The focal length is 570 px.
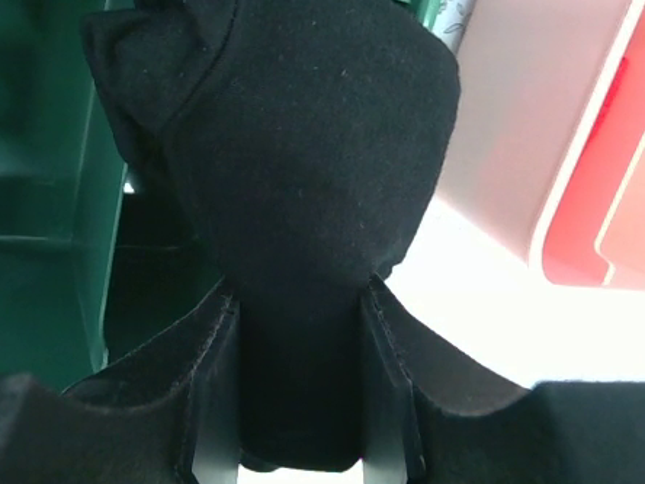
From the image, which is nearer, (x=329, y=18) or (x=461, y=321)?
(x=329, y=18)

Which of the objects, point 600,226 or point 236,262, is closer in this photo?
point 236,262

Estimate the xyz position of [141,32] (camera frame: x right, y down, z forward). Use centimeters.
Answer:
(-3.8, -4.3, 11.5)

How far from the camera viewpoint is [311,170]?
0.371ft

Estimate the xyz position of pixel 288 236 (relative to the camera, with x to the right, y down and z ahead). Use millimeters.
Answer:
(-7, -1, 116)

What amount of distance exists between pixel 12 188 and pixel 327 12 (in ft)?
0.433

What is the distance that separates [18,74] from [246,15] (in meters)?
0.100

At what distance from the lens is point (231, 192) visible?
0.378 feet

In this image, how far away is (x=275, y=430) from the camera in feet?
0.411

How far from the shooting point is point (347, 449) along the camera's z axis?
0.127 metres

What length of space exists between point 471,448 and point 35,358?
136 mm

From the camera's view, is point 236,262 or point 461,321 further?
point 461,321

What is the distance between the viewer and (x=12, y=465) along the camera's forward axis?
34 millimetres

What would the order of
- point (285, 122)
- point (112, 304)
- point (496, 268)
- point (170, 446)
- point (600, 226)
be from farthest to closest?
1. point (496, 268)
2. point (600, 226)
3. point (112, 304)
4. point (285, 122)
5. point (170, 446)

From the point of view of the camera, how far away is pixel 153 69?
113 millimetres

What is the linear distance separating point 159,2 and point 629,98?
20.1 centimetres

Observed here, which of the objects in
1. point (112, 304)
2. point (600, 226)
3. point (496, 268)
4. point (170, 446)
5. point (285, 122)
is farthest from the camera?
point (496, 268)

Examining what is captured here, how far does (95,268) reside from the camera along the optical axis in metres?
0.160

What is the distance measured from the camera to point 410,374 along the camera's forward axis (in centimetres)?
8.1

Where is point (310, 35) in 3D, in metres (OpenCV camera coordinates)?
(-0.003, -0.042, 0.113)

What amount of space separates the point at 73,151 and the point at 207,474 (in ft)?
0.483

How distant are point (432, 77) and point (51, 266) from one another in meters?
0.143

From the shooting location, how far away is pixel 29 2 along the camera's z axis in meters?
0.165
